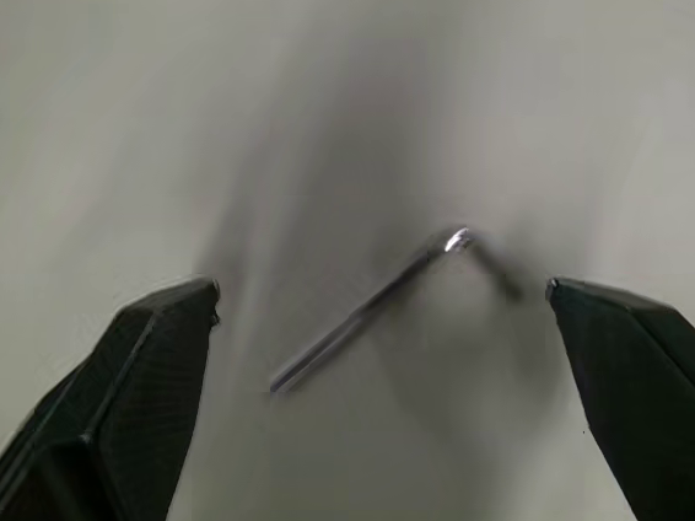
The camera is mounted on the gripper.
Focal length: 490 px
Query: Any idea how far the loose hex key @ (366, 305) is from the spot at (629, 382)?
Result: 56 mm.
Query: What's the depth of the spot at (629, 382) in this frame?
Result: 75 mm.
Query: In this image, is the loose hex key @ (366, 305) over 50 mm away from the camera?
Result: Yes.
Query: closest to cam between the spot at (189, 393) and the spot at (192, 257)?
Result: The spot at (189, 393).
Query: From where the camera is, is the spot at (650, 380) the more distant one compared to the spot at (597, 199)?
Result: No.
Query: I'm wondering how far the spot at (597, 199) is from the spot at (601, 245).
Result: 12 mm.
Query: How far from the spot at (258, 241) is the spot at (189, 393)?
Result: 49 mm.
